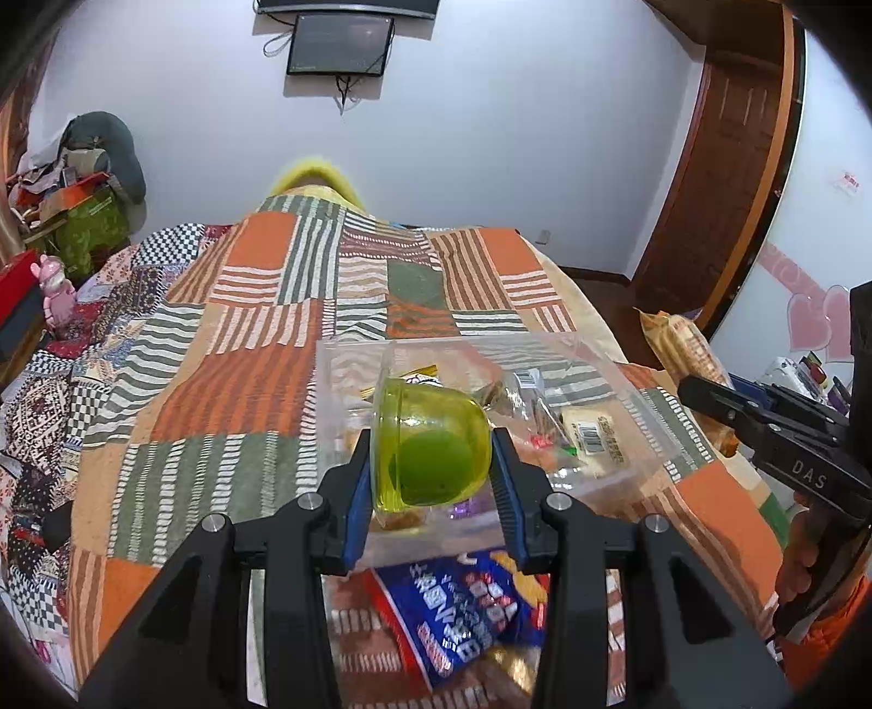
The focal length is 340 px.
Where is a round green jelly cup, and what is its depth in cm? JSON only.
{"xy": [430, 445], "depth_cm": 10.0}
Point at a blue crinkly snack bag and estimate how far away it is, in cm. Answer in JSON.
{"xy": [464, 616], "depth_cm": 12.7}
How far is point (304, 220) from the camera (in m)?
0.637
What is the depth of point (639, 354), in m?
1.565
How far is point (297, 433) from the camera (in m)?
0.263
